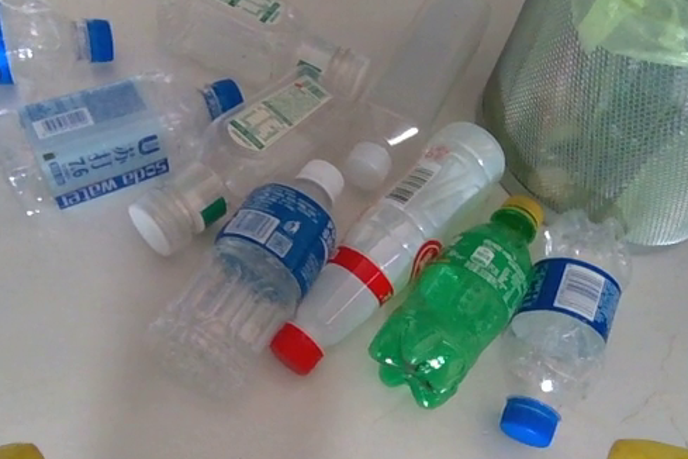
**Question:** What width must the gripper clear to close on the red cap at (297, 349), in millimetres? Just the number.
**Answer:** 29

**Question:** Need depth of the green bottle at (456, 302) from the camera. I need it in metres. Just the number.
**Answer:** 0.321

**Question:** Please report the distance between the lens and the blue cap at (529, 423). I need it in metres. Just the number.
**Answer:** 0.316

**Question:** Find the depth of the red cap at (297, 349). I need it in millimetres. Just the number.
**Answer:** 320

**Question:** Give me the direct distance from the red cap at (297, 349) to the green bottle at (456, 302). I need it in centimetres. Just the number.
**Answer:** 9.6

